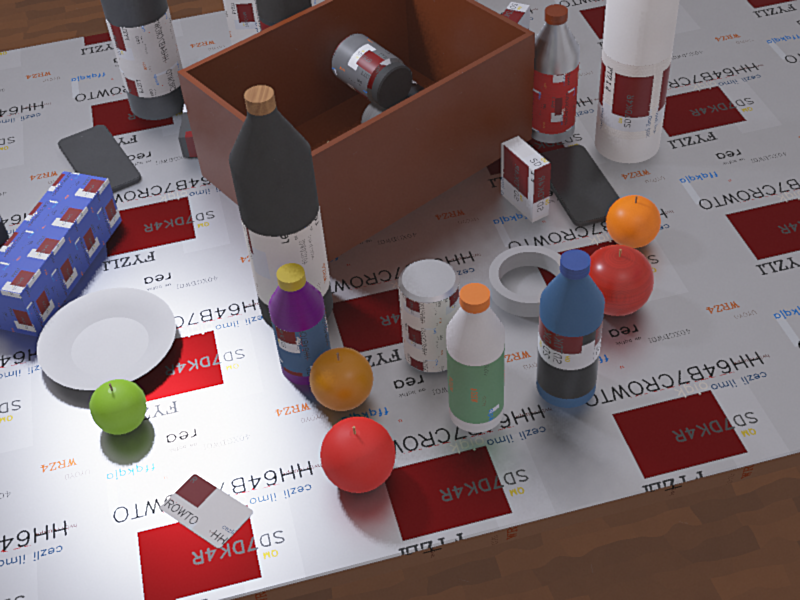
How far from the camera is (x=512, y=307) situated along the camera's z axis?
1.312 m

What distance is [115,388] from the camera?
120.0 cm

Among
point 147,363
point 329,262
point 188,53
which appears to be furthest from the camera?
point 188,53

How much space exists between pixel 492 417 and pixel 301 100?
610mm

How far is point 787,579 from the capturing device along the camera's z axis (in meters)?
1.843

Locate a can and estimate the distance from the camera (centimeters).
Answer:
(427, 312), 118.8 centimeters

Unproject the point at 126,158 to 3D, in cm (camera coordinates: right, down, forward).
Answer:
(-38.4, -19.8, 156.0)

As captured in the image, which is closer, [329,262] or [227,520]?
[227,520]

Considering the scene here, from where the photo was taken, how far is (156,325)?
1.327m

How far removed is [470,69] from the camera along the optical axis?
4.539 feet

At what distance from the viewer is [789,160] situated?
1487 millimetres

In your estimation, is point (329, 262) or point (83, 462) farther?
point (329, 262)

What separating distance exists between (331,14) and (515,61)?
0.273m

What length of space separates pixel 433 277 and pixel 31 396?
483mm

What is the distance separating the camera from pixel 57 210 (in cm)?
138.7

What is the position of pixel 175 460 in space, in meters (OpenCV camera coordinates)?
(-0.242, 0.173, 1.198)

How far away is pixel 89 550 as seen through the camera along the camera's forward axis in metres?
1.125

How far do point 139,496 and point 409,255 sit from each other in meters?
0.452
